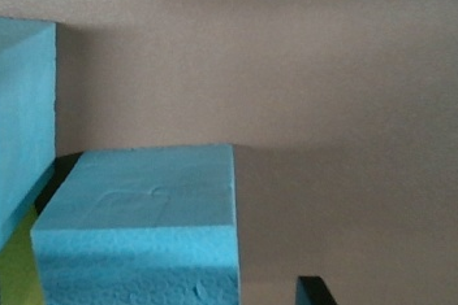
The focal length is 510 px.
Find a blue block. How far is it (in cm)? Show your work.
Location: (133, 239)
Edge pixels: (40, 276), (237, 266)
Size in pixels = √((237 - 40)² + (276 - 266)²) = 197 px
True size ≈ 5.8 cm
Distance = focal length × true size / size in pixels = 510 × 5.8 / 197 = 15.0 cm
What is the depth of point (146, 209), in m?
0.15
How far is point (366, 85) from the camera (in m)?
0.19
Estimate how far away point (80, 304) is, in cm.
15.0
